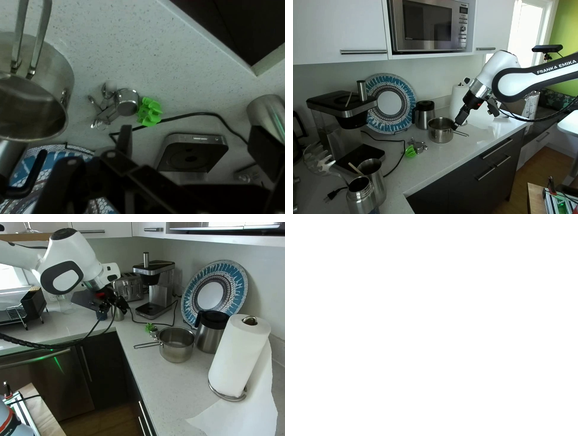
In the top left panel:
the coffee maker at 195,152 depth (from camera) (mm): 614
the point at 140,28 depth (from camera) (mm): 348
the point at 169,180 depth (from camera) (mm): 89
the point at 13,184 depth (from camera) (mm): 486
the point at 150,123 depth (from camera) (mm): 473
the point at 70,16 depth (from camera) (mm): 331
